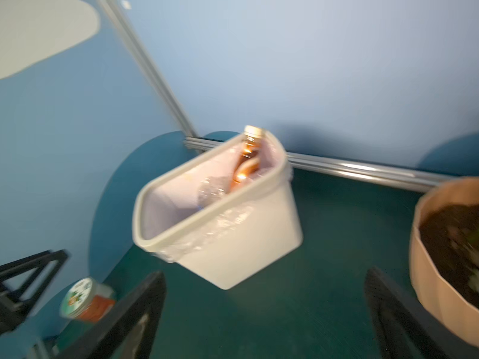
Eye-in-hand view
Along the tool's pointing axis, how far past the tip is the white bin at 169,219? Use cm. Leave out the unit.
25.9
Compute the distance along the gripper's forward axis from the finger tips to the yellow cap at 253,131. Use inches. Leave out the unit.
12.0
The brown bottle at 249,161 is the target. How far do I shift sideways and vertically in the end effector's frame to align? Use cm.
left: 1.1; down: 7.3
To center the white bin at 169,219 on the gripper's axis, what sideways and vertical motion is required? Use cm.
left: 17.3; down: 18.1
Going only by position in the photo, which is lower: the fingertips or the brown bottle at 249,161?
The fingertips.
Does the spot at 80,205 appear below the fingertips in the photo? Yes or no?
No.
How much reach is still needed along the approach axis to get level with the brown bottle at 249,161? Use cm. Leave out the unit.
28.3
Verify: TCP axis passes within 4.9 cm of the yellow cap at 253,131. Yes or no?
Yes.
